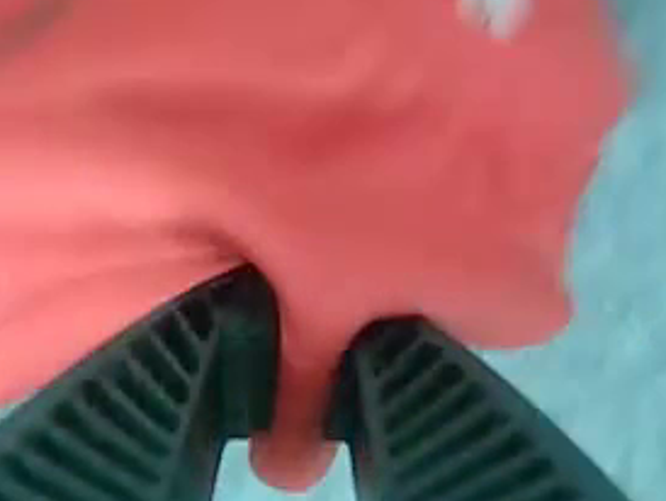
> Depth to the point at (635, 443), please. Measure in mm. Just the number.
252
> How much distance separates the camera from the point at (657, 273)? Measure in mm. Just the number.
244
> Give me the depth of the point at (258, 346). Measure in mm. Just the number.
123
> Compared with the point at (377, 436), is the point at (557, 387) farther from the camera? True or false?
true
> The point at (399, 373) and the point at (589, 249): which of them is farther from the lens?
point at (589, 249)
